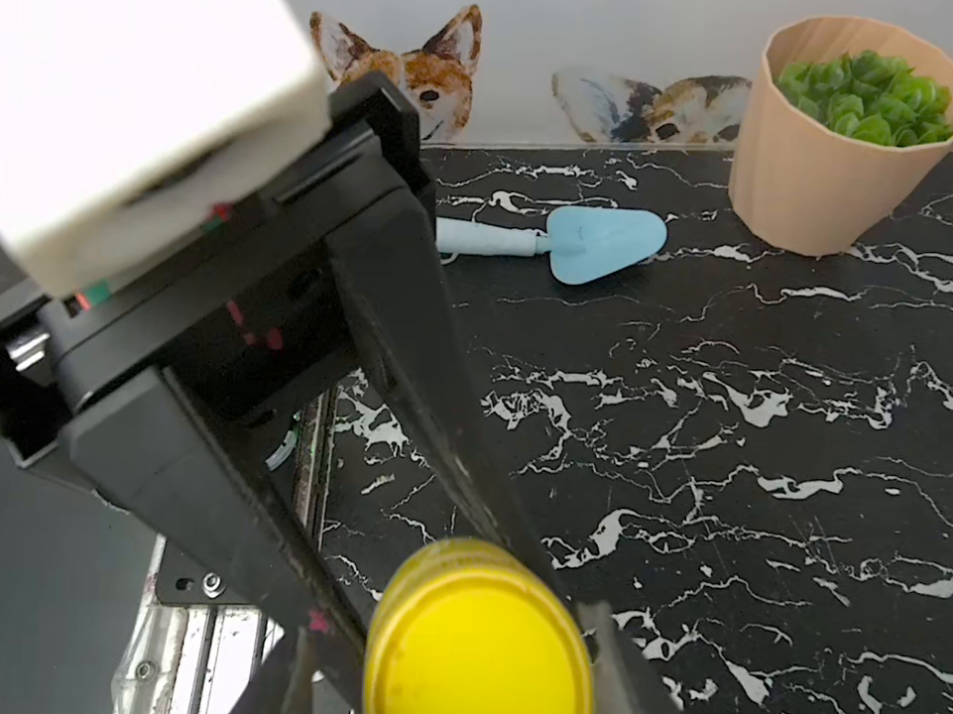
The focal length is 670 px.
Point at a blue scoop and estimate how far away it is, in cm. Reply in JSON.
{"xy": [591, 241], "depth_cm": 51.0}
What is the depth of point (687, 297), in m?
0.496
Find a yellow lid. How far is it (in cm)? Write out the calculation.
Location: (478, 687)
Opposite edges: (364, 689), (591, 689)
Apparent size = 591 - 364 = 227 px
Actual size ≈ 3.1 cm
Distance = focal length × actual size / apparent size = 670 × 3.1 / 227 = 9.1 cm
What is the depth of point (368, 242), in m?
0.128
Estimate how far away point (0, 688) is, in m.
0.359
